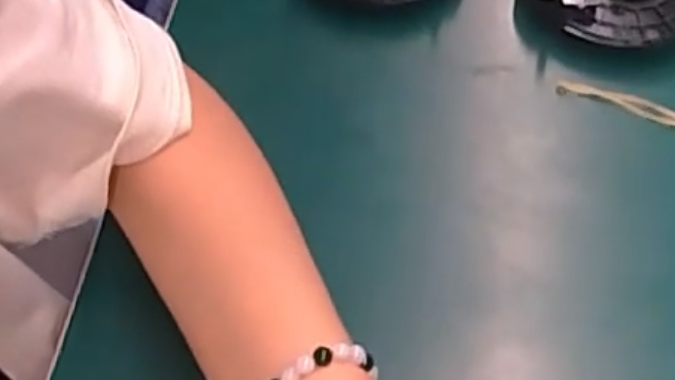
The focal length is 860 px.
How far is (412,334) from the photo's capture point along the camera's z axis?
1.163 ft

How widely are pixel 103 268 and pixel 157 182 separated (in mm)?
67

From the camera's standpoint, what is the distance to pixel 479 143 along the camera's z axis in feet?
1.368

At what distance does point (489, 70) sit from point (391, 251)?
12.5cm

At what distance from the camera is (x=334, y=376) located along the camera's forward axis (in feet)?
0.821

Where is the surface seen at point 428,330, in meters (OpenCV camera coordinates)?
(0.038, 0.058, 0.355)

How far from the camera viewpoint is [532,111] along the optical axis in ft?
1.414

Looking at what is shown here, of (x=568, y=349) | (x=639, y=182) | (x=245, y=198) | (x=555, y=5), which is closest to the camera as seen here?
(x=245, y=198)

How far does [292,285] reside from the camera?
0.276 m

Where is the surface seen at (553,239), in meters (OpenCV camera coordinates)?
(0.096, 0.022, 0.383)

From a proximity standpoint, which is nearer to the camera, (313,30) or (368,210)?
(368,210)

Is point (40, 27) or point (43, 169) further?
point (43, 169)

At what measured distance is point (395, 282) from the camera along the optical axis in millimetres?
365

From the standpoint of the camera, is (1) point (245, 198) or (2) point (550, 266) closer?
(1) point (245, 198)

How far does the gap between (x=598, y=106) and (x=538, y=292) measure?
0.115 m

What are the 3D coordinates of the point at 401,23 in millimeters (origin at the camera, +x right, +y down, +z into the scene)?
(34, -89, 459)

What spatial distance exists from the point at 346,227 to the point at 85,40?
0.145 meters

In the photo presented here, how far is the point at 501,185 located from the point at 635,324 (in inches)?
3.38

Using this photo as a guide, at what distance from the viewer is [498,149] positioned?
1.360ft

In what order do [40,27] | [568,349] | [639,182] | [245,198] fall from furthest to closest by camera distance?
[639,182] > [568,349] > [245,198] > [40,27]

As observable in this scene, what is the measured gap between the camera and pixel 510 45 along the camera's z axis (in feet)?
1.483

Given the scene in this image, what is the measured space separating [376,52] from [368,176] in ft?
0.291

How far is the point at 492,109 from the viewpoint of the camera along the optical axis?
1.413ft
